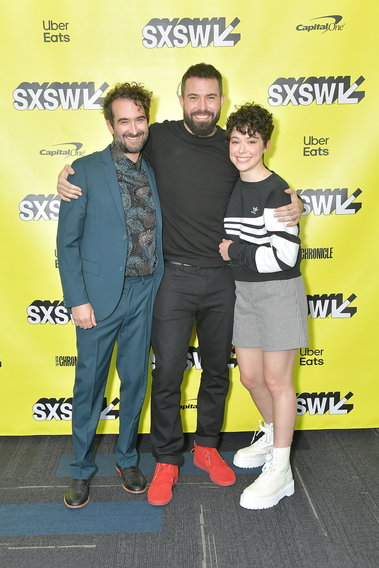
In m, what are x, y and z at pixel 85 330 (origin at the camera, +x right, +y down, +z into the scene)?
(-0.46, 0.21, 2.04)

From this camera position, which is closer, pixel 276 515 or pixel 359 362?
pixel 276 515

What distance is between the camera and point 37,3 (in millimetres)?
2311

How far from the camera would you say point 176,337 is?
85.7 inches

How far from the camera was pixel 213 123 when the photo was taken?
81.3 inches

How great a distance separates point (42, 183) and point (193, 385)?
4.80 ft

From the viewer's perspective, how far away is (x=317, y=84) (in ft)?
8.04

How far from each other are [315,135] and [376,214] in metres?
0.57

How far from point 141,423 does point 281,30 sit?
2332 millimetres

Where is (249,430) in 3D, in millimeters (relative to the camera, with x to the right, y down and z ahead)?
(373, 917, 2848)

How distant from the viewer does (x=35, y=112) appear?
7.94 ft

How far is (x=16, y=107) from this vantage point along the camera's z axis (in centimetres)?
241

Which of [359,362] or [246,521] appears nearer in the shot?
[246,521]

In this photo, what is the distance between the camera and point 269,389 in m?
2.15

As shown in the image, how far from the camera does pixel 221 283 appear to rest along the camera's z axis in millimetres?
2193

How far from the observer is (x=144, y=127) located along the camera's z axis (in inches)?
78.0

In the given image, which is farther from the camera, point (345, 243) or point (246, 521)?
point (345, 243)

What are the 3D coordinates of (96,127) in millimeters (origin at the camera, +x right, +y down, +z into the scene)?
(-501, -847, 2463)

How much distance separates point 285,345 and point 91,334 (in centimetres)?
87

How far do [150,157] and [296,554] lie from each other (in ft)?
5.99

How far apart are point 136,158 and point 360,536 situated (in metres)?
1.90
